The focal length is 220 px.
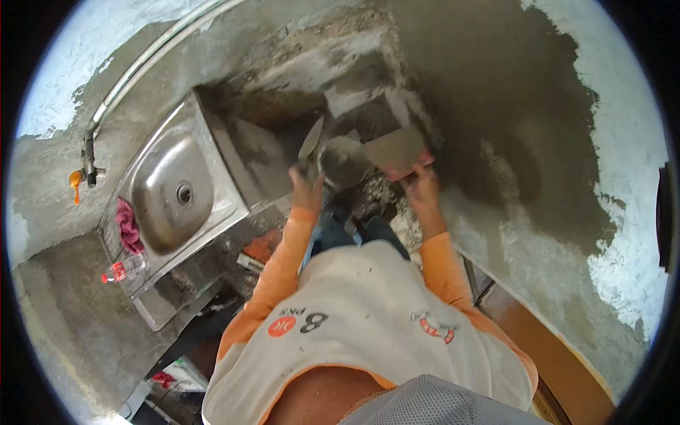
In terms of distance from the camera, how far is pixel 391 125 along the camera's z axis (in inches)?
50.01

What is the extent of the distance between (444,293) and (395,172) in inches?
11.92

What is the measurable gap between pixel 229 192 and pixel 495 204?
0.785 m

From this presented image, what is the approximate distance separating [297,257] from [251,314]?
0.511 ft

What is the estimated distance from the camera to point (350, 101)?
1023 mm

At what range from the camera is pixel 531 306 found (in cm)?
48.7

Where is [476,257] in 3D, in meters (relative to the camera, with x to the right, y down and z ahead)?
(0.654, 0.197, 0.903)

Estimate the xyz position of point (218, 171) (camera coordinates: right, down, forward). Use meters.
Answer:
(-0.339, -0.126, 0.526)

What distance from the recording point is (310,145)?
54.8cm

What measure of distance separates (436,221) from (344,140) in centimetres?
85.6

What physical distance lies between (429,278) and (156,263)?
2.938ft

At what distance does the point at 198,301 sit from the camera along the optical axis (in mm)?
1184

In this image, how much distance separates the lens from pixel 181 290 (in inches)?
40.41

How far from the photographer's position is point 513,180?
423 millimetres

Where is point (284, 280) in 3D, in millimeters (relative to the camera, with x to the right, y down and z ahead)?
(-119, 132, 430)

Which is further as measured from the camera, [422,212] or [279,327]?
[422,212]

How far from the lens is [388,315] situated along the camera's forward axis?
0.852 feet

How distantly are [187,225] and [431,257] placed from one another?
2.855 ft

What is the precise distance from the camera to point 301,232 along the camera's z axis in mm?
466
